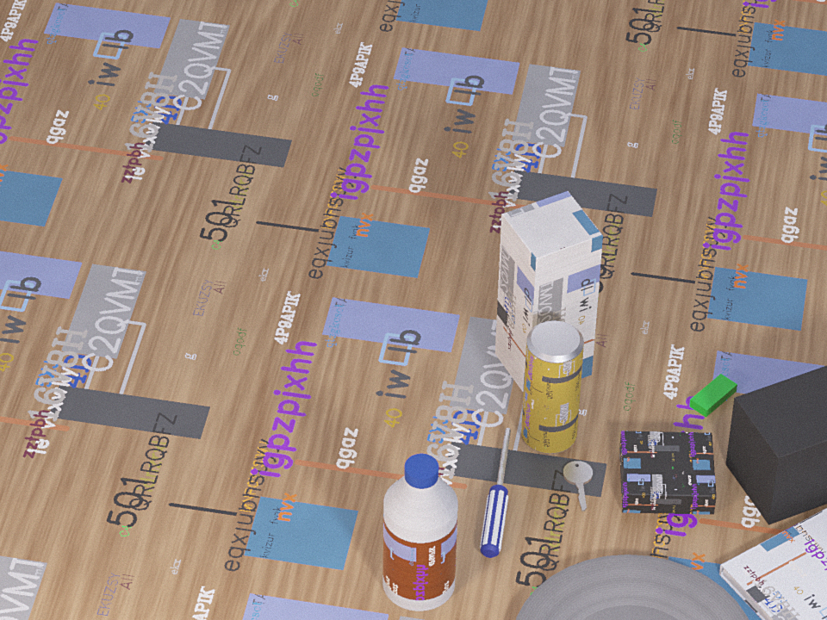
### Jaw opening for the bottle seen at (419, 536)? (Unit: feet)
0.2

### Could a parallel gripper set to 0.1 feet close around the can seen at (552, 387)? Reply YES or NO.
NO

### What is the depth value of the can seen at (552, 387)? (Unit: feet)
9.5

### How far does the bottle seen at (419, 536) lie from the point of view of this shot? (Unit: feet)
9.0

